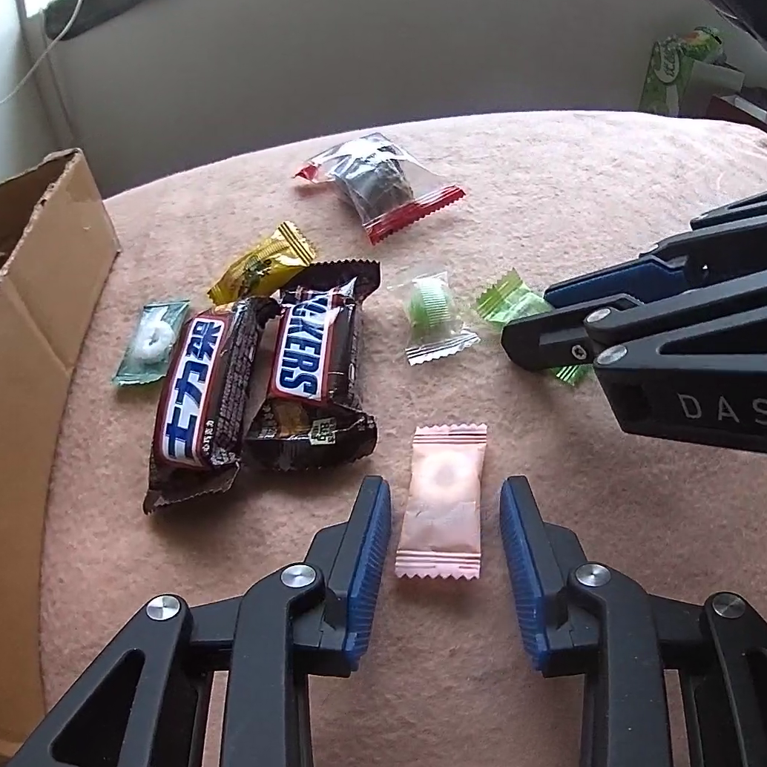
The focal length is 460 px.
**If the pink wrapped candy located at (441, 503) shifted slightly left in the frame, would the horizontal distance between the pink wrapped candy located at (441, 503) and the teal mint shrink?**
Yes.

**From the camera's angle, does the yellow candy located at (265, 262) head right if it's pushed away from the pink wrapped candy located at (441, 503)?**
No.

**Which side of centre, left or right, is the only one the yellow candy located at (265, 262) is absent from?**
Right.

